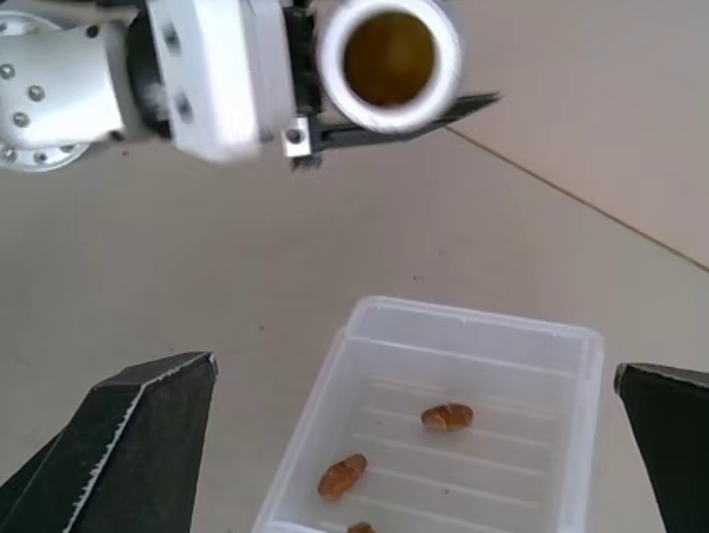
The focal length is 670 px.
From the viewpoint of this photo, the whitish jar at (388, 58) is 218 mm away.
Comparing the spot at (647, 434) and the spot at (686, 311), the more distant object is the spot at (686, 311).
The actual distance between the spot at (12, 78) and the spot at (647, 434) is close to 231 mm.
